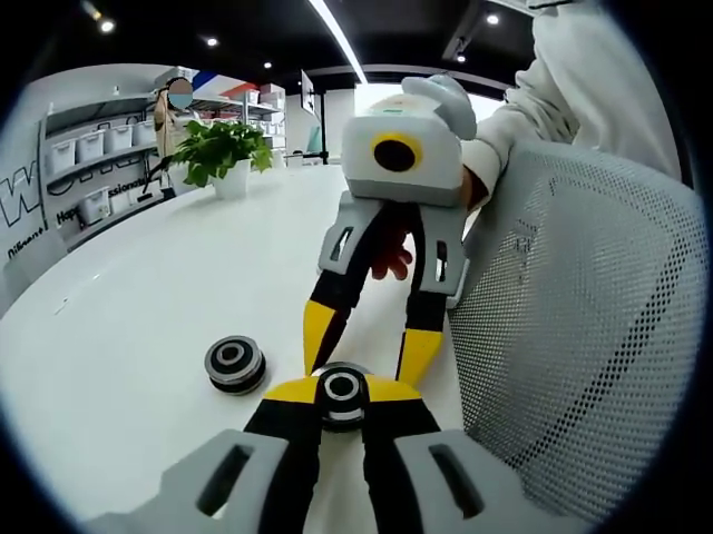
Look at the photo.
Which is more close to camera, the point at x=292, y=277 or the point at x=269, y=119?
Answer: The point at x=292, y=277, I think.
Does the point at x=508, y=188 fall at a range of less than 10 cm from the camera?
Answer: No.
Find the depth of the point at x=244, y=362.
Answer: The depth is 13.1 cm.
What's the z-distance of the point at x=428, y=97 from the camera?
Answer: Somewhere near 10.9 cm.
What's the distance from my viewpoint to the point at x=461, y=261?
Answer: Somewhere near 13.1 cm.
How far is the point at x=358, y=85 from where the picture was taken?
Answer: About 398.2 cm from the camera.
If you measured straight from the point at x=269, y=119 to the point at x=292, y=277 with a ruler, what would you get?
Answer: Looks like 444.4 cm.
